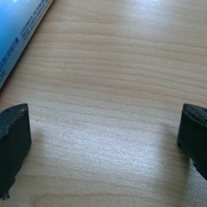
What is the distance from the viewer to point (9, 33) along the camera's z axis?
106mm

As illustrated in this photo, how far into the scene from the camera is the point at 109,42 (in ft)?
0.46

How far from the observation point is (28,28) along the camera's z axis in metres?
0.12

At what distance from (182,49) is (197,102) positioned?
0.04 m

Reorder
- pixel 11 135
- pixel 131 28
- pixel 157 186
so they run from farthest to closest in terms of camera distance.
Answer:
pixel 131 28
pixel 157 186
pixel 11 135

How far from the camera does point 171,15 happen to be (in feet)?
0.52

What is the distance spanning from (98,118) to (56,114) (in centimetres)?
2.6

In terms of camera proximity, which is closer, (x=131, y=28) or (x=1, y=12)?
(x=1, y=12)

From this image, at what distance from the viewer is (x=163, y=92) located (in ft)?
0.41

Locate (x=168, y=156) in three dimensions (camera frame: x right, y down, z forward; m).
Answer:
(0.035, 0.029, 0.106)

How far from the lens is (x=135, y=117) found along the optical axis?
4.51 inches

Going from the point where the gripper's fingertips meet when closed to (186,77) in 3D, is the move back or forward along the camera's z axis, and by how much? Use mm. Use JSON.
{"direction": "forward", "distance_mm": 18}

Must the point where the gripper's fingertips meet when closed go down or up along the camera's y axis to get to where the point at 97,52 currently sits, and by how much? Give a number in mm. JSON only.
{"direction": "up", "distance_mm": 44}

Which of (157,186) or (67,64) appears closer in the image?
(157,186)

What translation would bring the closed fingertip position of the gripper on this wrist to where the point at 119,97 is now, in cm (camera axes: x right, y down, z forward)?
(1.1, -1.0, 0.7)

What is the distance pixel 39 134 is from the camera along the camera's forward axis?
0.346 ft

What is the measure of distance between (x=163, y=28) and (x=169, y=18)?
0.01 m

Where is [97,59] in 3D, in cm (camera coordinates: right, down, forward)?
(-0.4, -3.1, 13.3)

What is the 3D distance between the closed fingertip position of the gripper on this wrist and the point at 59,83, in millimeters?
36

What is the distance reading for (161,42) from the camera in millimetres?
144

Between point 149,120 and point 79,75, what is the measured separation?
0.05 metres

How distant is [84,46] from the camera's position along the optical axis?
0.453 feet

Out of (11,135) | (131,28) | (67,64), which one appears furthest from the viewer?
(131,28)

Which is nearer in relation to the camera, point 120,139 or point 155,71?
point 120,139

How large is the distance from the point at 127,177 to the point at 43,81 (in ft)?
0.26

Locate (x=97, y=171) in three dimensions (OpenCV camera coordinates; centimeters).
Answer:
(-0.4, 3.6, 9.9)
